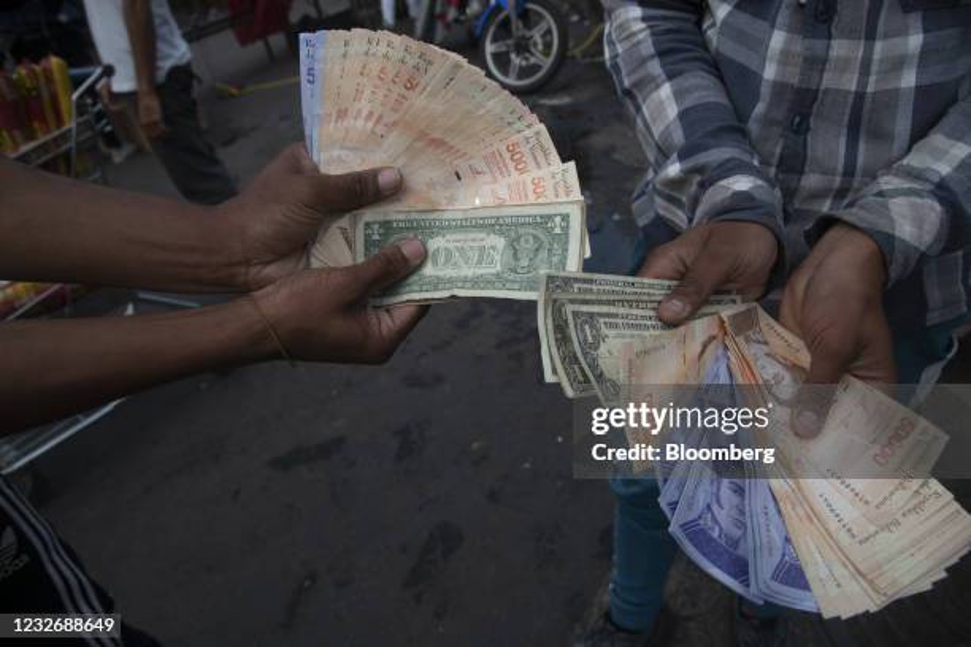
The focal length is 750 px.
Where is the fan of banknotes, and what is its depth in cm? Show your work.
Location: (443, 167)
Opposite edges: (300, 37), (576, 268)
Span in pixels = √((576 - 300)² + (268 - 37)²) = 360 px
True span ≈ 21.5 cm
Depth = focal length · true span / span in pixels = 750 · 21.5 / 360 = 44.8 cm
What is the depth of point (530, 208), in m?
0.447
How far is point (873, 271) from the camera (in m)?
0.368
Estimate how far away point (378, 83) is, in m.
0.439
